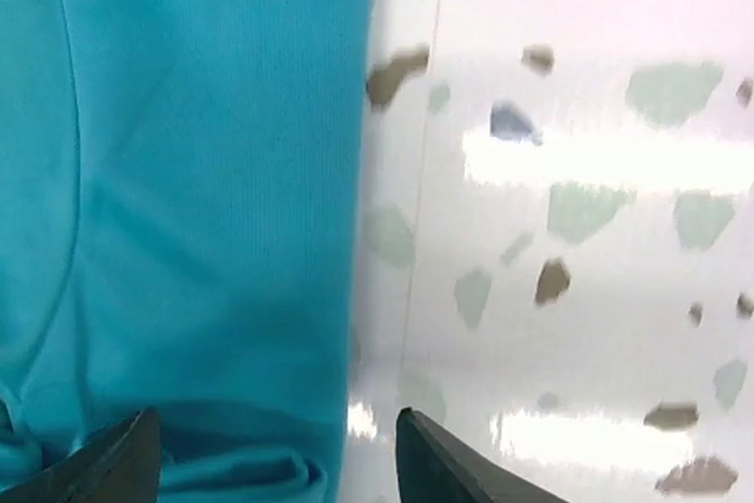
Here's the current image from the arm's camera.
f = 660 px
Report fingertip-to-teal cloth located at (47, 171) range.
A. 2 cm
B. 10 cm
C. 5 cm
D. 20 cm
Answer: B
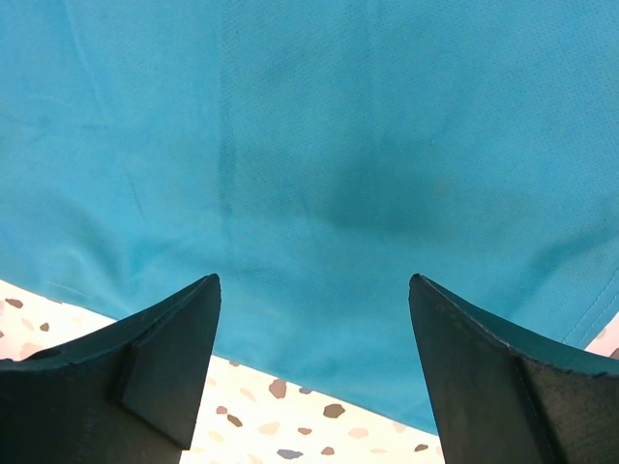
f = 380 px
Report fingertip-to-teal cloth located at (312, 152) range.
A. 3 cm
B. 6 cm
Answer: B
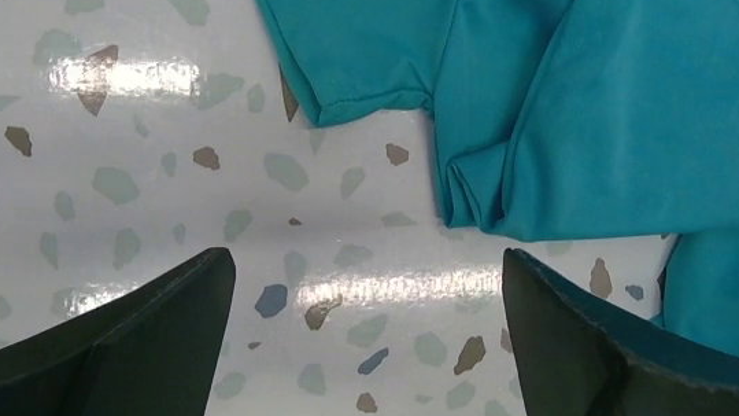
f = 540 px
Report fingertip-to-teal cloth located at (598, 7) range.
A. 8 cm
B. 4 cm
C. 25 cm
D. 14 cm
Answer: D
